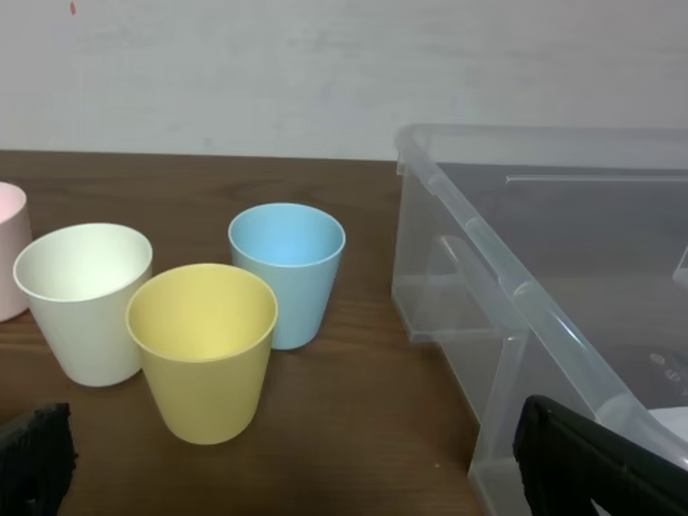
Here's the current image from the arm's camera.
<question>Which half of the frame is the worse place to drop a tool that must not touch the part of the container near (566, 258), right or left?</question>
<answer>right</answer>
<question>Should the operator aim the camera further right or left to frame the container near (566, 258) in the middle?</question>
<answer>right</answer>
